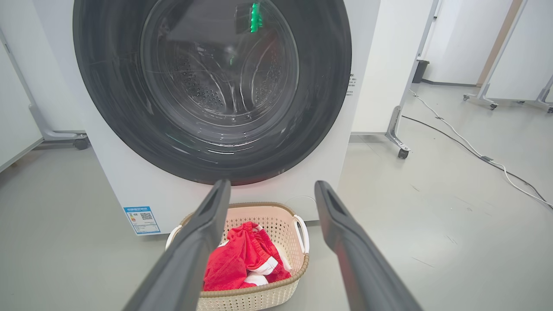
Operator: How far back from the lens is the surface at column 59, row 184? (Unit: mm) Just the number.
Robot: 799
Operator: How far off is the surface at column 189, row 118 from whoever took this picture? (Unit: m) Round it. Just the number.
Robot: 0.46
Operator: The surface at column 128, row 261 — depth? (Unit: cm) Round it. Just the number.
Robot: 54
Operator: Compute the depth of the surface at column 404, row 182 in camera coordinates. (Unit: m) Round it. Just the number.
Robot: 0.91
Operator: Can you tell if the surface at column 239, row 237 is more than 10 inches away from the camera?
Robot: yes
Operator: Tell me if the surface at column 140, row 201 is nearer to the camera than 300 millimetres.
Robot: no
